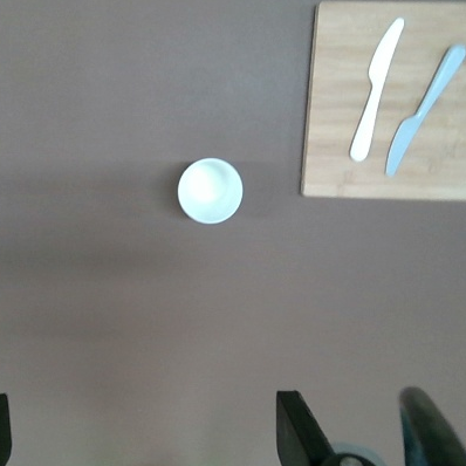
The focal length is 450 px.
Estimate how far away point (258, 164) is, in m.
0.609
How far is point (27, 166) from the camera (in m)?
0.617
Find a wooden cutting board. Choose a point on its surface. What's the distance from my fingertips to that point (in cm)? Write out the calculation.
Where the fingertips would meet: pixel (142, 398), depth ≈ 16.4 cm
Wooden cutting board: pixel (454, 162), depth ≈ 58.9 cm
Forward = object depth - fingertip depth = 58.9 - 16.4 = 42.5 cm
Right of the fingertips ≈ 38.1 cm
Down from the fingertips ≈ -15.4 cm
Total distance = √(forward² + right² + down²) = √(42.5² + 38.1² + (-15.4)²) = 59.1 cm
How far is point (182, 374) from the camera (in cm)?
68.4
